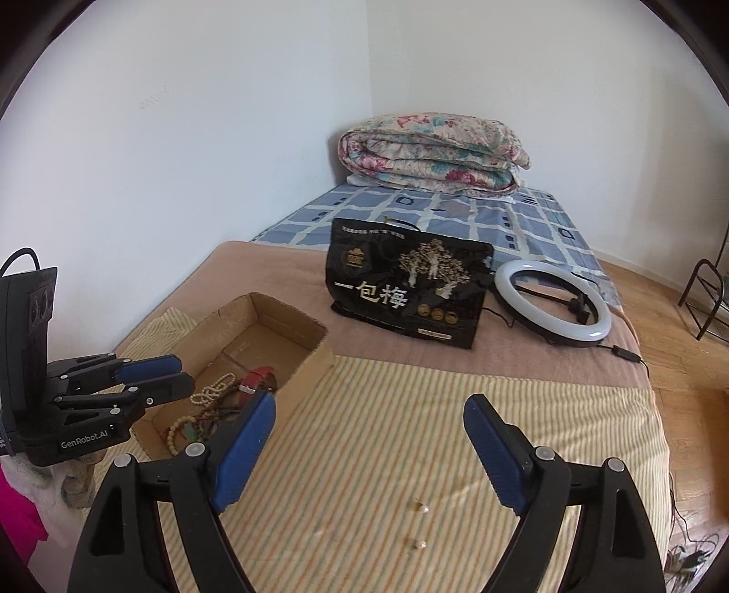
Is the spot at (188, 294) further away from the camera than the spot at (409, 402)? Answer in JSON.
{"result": true}

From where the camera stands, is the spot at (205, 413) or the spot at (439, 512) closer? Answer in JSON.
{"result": "spot at (439, 512)"}

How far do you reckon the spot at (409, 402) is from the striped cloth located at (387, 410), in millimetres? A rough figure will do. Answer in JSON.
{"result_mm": 29}

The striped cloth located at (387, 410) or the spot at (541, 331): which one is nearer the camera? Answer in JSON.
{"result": "striped cloth located at (387, 410)"}

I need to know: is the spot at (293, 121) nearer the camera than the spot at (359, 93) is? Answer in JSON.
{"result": true}

